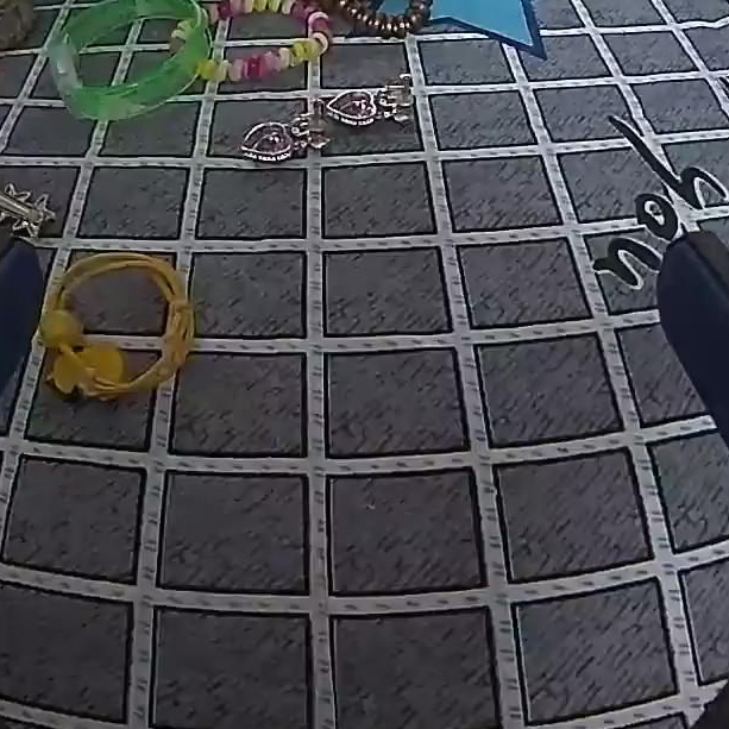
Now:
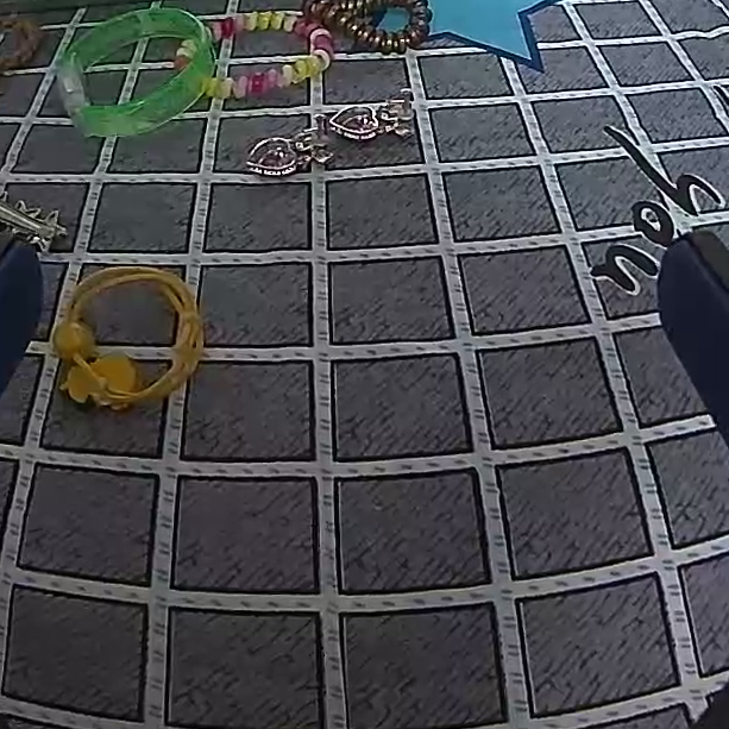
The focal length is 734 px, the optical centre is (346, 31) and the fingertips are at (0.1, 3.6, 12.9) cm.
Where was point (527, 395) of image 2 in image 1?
[526, 392]
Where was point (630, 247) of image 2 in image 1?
[634, 241]
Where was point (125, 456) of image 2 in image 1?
[112, 449]
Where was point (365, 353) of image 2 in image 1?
[360, 346]
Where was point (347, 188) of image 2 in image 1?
[344, 174]
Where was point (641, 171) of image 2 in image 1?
[645, 163]
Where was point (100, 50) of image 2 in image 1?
[95, 31]
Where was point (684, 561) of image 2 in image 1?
[685, 566]
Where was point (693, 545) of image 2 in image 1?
[695, 549]
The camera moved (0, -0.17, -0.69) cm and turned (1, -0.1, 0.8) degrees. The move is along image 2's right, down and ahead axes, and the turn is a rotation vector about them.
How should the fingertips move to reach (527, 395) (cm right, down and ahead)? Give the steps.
Match in image 1: (526, 392)
Lens distortion: too large to triangulate
Depth ≈ 18.7 cm
Right of the camera ≈ 5.2 cm
Down from the camera ≈ 10.4 cm
Offset = (right, down, depth) − fingertips = (5.2, 10.4, 18.7) − (0.1, 3.6, 12.9) = (5.1, 6.8, 5.8) cm
Would the fingertips close on that exact spot? no
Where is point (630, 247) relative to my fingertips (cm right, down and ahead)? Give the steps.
Match in image 1: (634, 241)
Lens distortion: too large to triangulate
Depth ≈ 23.0 cm
Right of the camera ≈ 9.7 cm
Down from the camera ≈ 7.4 cm
Offset = (right, down, depth) − fingertips = (9.7, 7.4, 23.0) − (0.1, 3.6, 12.9) = (9.6, 3.8, 10.1) cm
Would the fingertips close on that exact spot? no
